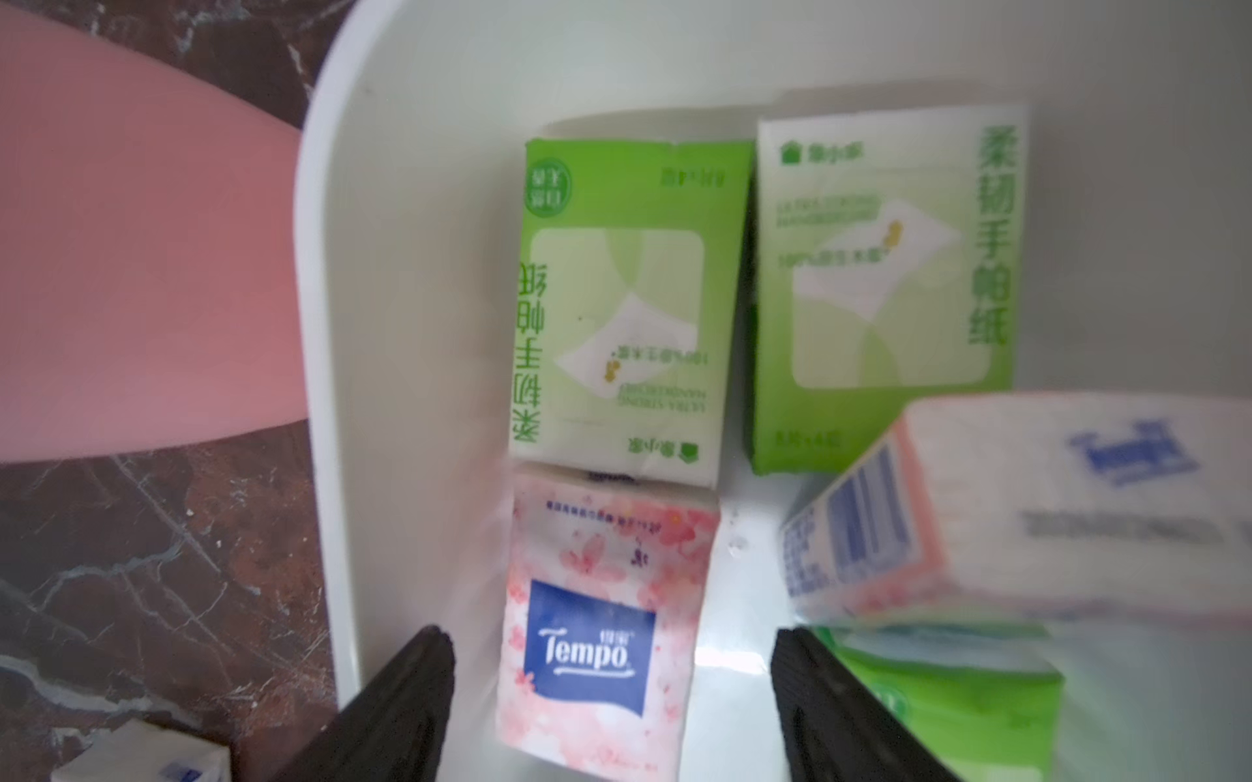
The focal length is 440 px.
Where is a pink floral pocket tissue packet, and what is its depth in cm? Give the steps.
Pixel: (610, 547)
Edges: (505, 612), (695, 640)
Size in the image = √((695 − 505)² + (640 − 612)²) = 192 px
True size ≈ 5.0 cm
Distance = focal length × true size / size in the image = 440 × 5.0 / 192 = 11.5 cm
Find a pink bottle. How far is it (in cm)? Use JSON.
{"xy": [150, 327], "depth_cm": 7.5}
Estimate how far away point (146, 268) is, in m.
0.07
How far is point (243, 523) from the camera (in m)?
0.16
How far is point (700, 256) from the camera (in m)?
0.10
